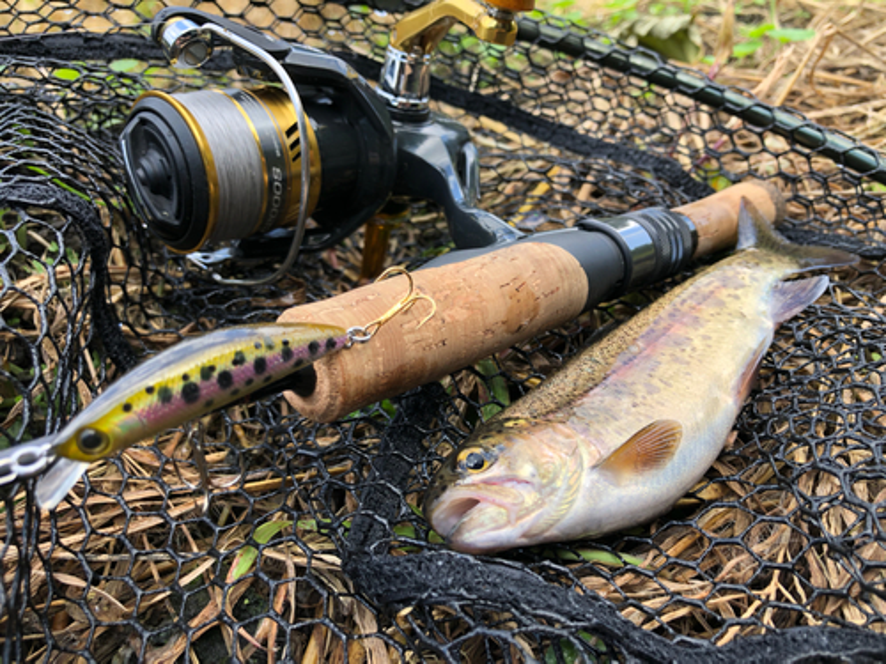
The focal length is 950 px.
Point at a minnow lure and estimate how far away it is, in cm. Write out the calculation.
Location: (183, 390)
Edge pixels: (38, 482), (335, 326)
Apparent size = √((335 − 38)² + (482 − 326)²) = 335 px
Actual size ≈ 5.0 cm
Depth = focal length × actual size ÷ apparent size = 950 × 5.0 ÷ 335 = 14.2 cm
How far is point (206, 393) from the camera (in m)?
0.144
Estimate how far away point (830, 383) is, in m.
0.200
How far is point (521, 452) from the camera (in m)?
0.181
